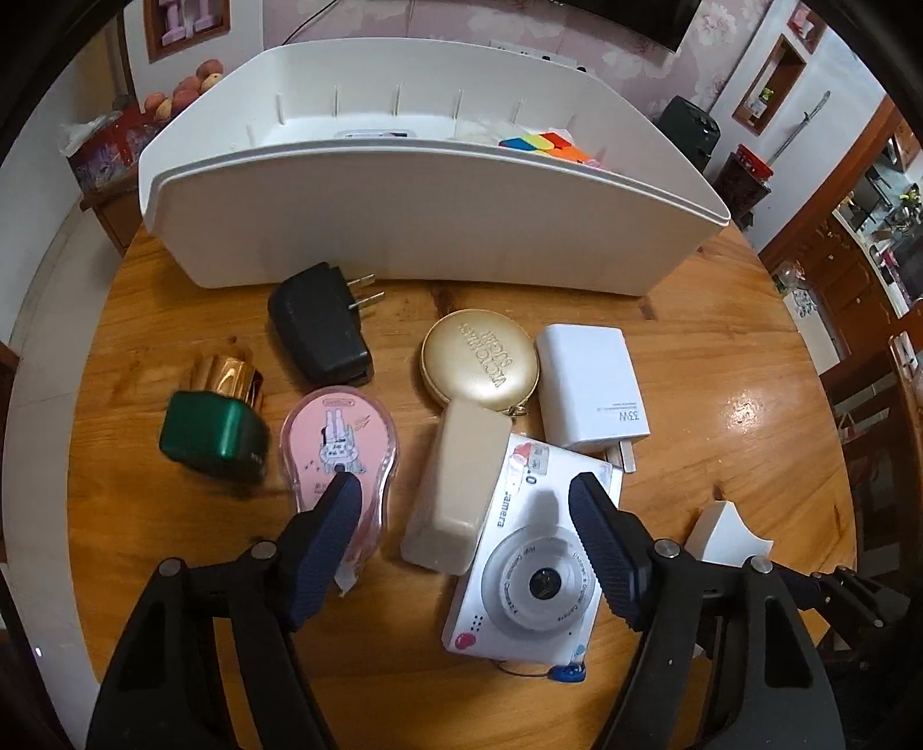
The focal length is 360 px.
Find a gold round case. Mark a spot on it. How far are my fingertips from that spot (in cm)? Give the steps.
Where the fingertips would meet: pixel (462, 477), depth ≈ 13.1 cm
Gold round case: pixel (482, 360), depth ≈ 14.9 cm
Forward = object depth - fingertip depth = 14.9 - 13.1 = 1.8 cm
Right of the fingertips ≈ 0.9 cm
Down from the fingertips ≈ -4.5 cm
Total distance = sqrt(forward^2 + right^2 + down^2) = sqrt(1.8^2 + 0.9^2 + (-4.5)^2) = 4.9 cm
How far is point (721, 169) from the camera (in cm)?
114.6
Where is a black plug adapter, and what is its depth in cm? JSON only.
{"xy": [321, 323], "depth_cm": 13.4}
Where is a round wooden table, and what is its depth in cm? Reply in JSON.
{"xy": [720, 357], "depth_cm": 20.8}
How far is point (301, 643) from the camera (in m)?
0.101
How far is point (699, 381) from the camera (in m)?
0.193
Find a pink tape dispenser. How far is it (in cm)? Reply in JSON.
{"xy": [340, 444], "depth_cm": 12.3}
